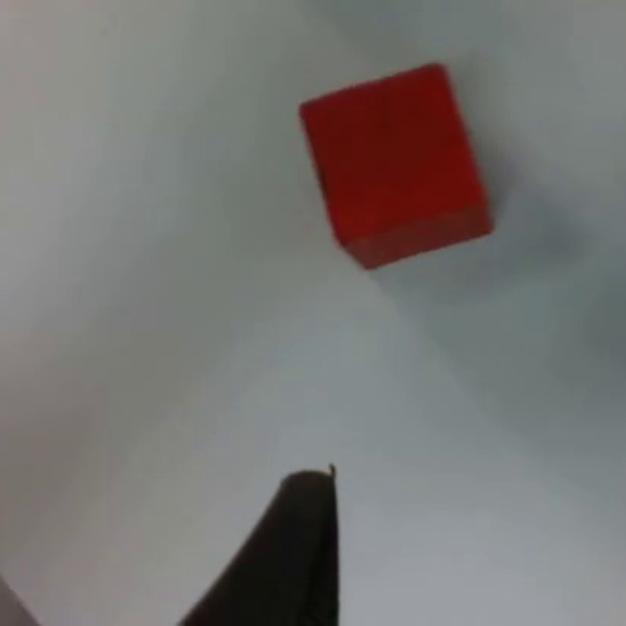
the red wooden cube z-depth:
28.7 centimeters
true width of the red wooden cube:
4.7 centimeters
